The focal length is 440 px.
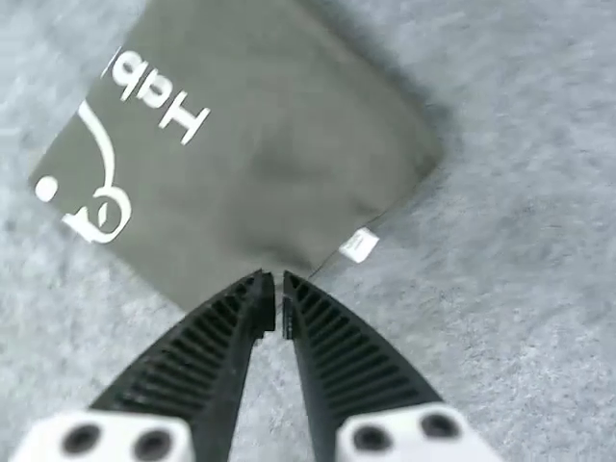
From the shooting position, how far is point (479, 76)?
22.2cm

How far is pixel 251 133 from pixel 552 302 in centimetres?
19.2

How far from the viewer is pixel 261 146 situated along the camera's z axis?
0.228m

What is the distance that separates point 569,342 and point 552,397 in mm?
37

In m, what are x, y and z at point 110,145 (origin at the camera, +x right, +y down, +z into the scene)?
(-0.102, -0.042, 0.232)

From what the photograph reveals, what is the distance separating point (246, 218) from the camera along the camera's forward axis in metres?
0.238

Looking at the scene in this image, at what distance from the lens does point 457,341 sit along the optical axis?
25.5 centimetres

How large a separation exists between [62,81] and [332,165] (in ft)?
0.491

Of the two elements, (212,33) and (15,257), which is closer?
(212,33)

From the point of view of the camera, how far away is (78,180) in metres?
0.237

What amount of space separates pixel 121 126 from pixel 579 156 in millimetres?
239

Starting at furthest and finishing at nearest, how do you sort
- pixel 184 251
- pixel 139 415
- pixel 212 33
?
pixel 184 251, pixel 212 33, pixel 139 415

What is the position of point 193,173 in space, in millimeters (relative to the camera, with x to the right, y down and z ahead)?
(-58, -27, 233)

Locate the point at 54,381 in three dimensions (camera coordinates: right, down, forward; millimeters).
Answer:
(-154, 97, 273)

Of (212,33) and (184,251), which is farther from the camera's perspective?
(184,251)

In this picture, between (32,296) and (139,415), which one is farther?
(32,296)

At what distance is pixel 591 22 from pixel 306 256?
18.4 cm

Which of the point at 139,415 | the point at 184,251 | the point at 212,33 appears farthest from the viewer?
the point at 184,251

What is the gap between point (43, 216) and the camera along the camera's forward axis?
9.80 inches

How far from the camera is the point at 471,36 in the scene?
21.8cm

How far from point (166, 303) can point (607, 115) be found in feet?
0.848

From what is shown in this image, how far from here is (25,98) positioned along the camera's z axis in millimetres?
235

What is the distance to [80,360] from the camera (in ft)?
0.881
